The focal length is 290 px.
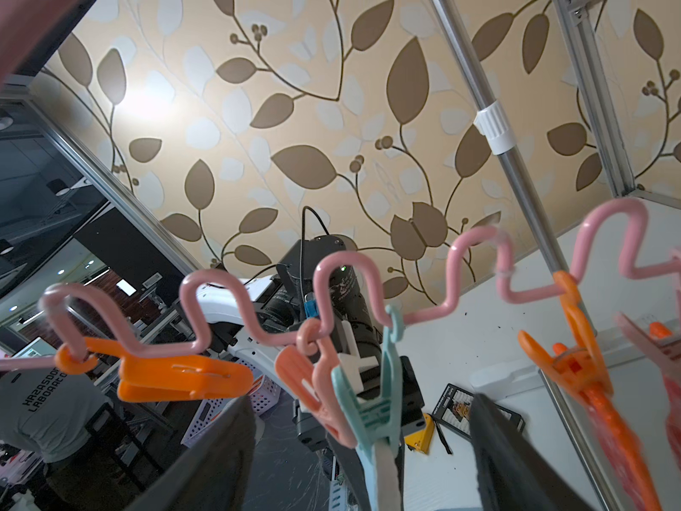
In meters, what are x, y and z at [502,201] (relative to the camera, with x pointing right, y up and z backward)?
(0.412, 0.128, -0.696)

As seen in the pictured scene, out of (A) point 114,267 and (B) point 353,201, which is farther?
(A) point 114,267

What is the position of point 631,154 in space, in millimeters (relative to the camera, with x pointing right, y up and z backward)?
(649, 210, -588)

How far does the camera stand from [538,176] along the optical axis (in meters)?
0.665

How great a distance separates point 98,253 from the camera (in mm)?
911

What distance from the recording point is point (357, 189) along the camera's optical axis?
2.346ft

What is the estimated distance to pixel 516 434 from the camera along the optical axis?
0.248 feet

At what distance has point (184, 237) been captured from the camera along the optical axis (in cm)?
81.1

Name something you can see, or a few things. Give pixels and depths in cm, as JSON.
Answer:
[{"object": "teal clip", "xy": [376, 417], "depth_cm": 11.6}]

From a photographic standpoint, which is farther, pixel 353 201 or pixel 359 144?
pixel 353 201

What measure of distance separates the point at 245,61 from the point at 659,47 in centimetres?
75.8

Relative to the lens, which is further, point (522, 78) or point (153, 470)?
point (153, 470)

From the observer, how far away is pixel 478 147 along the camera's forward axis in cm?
65.1

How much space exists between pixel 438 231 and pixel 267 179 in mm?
456

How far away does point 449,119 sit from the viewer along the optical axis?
2.075 ft

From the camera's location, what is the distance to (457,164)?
67.1 cm

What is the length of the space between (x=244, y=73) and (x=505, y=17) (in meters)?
0.555

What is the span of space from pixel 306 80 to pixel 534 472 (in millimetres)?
705
